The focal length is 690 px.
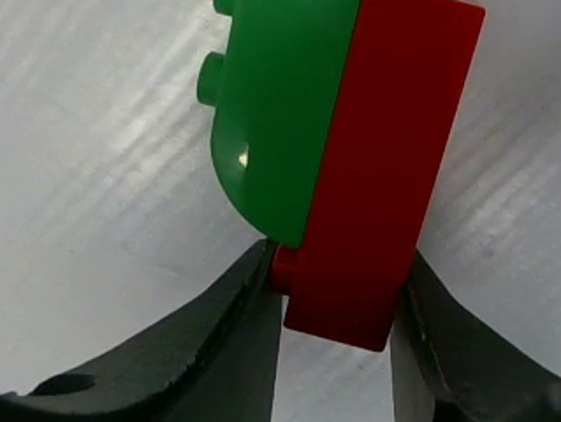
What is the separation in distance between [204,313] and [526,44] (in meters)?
0.084

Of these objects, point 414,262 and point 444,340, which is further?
point 414,262

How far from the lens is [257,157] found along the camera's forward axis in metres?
0.117

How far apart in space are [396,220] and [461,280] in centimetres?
4.7

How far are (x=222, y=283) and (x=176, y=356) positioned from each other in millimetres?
31

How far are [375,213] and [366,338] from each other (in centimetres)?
2.4

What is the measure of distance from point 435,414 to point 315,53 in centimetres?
6.4

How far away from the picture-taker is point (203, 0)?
0.139m

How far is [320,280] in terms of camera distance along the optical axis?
0.400 feet

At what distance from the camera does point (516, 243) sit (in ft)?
0.494

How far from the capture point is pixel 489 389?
0.240ft

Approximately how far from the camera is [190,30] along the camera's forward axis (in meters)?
0.142

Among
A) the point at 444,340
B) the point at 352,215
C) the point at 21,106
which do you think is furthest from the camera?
the point at 21,106

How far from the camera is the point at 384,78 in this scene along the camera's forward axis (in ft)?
0.353

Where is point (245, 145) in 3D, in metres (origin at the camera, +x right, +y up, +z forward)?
(-0.006, 0.011, 0.116)

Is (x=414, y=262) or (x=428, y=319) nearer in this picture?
(x=428, y=319)

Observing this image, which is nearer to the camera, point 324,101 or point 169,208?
point 324,101

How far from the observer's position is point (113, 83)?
5.80 inches

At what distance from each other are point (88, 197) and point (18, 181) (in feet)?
0.051

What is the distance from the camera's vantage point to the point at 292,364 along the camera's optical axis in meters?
0.167

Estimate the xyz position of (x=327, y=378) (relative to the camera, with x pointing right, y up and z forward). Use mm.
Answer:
(12, -40, 168)

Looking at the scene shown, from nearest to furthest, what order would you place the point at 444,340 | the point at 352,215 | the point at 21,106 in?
the point at 444,340
the point at 352,215
the point at 21,106

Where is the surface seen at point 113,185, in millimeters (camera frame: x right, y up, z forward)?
(-36, 6, 156)
